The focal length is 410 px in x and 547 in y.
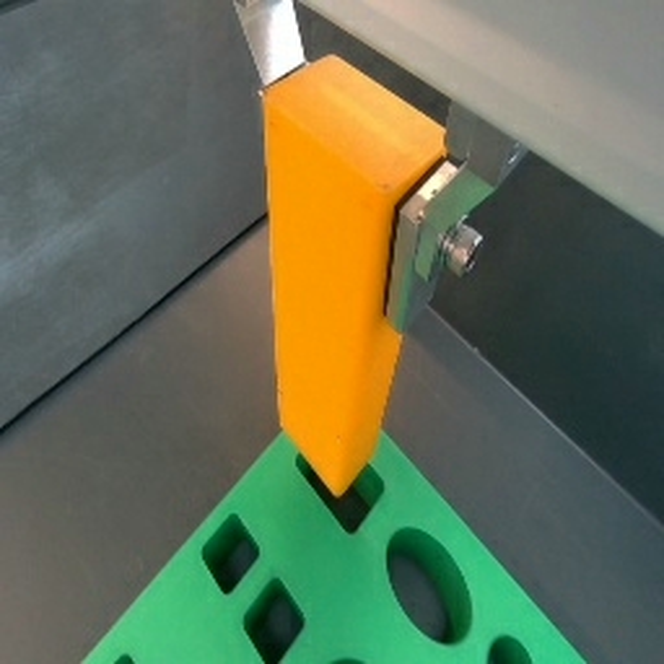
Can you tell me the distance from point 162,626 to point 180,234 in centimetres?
25.6

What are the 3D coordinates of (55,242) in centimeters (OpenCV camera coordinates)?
(-22.3, -5.6, 33.3)

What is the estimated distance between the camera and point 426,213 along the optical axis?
101 mm

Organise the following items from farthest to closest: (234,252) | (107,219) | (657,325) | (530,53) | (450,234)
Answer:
(234,252)
(107,219)
(657,325)
(450,234)
(530,53)

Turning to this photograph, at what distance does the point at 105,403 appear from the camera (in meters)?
0.331

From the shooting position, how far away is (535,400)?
13.39 inches

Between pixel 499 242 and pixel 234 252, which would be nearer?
pixel 499 242

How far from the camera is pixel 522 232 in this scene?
306 mm

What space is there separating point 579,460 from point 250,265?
1.037 ft

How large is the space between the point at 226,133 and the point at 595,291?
341mm

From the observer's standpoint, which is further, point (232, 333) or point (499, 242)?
point (232, 333)

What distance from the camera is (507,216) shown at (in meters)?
0.310

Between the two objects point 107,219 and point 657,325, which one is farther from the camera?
point 107,219

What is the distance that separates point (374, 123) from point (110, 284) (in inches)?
12.37

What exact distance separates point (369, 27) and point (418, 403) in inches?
11.02

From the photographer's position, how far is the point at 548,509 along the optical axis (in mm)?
305

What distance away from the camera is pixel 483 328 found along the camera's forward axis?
13.96 inches

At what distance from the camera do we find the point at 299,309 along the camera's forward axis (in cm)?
15.5

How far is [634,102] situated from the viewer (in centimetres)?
6.0

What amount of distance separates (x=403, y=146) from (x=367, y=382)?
70 mm

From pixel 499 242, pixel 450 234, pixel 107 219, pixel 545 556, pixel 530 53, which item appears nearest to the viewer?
pixel 530 53

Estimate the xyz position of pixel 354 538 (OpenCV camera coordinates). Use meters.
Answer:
(0.018, 0.094, 0.244)

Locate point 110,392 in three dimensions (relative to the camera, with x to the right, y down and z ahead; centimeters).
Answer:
(-17.9, 3.8, 33.6)
